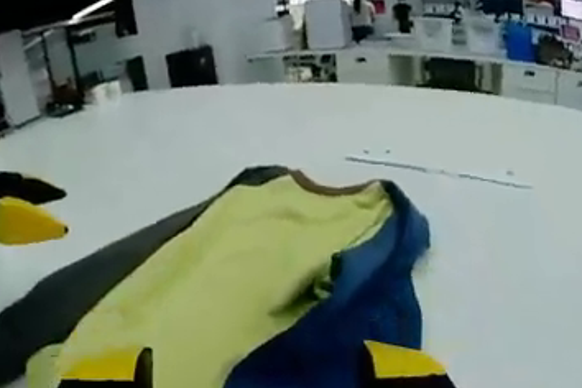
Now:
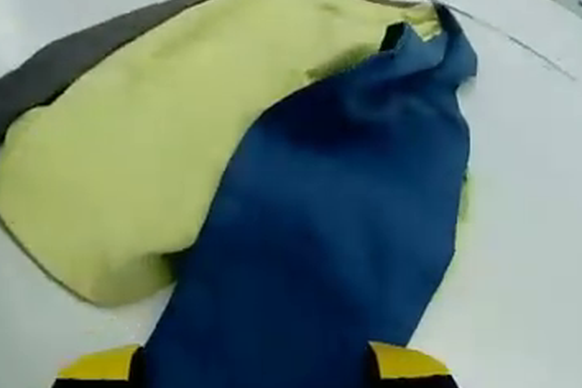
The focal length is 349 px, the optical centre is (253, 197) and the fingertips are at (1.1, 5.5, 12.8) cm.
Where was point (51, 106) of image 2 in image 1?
[64, 344]
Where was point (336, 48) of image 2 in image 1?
[297, 264]
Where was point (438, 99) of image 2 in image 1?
[395, 295]
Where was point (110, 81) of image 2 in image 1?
[111, 323]
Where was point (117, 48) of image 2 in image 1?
[113, 285]
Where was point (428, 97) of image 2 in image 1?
[385, 297]
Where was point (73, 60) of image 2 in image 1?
[77, 294]
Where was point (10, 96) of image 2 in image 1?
[24, 327]
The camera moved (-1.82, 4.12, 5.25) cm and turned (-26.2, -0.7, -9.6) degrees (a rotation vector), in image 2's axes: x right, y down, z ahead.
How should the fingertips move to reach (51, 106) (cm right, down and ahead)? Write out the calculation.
Same point in image 1: (64, 344)
Lens distortion: too large to triangulate
Estimated depth: about 20.7 cm
Right of the camera: about -14.0 cm
Down from the camera: about -6.4 cm
From the fingertips = (right, down, depth) - fingertips = (-14.0, -6.4, 20.7) - (1.1, 5.5, 12.8) = (-15.1, -11.9, 7.9) cm
If I closed now, would that point be between the fingertips? no
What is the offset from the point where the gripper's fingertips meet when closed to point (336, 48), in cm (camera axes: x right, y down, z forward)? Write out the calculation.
Same point in image 1: (297, 264)
Lens distortion: too large to triangulate
Estimated depth: about 24.6 cm
Right of the camera: about 6.4 cm
Down from the camera: about -11.5 cm
From the fingertips = (right, down, depth) - fingertips = (6.4, -11.5, 24.6) - (1.1, 5.5, 12.8) = (5.3, -17.0, 11.8) cm
If I closed now, would that point be between the fingertips? no
